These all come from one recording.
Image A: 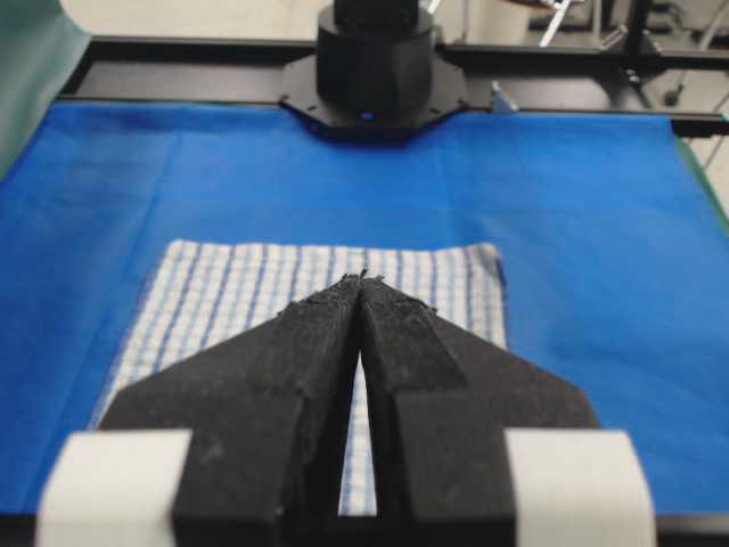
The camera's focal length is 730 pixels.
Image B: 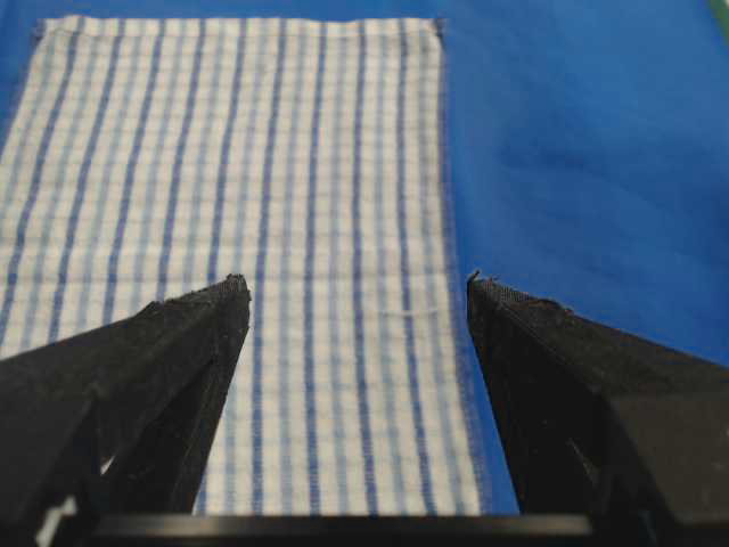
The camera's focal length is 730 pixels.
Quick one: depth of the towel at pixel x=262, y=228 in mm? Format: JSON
{"answer_mm": 401}
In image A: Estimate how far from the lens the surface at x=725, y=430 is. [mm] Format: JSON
{"answer_mm": 88}
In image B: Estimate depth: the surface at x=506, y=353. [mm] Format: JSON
{"answer_mm": 138}
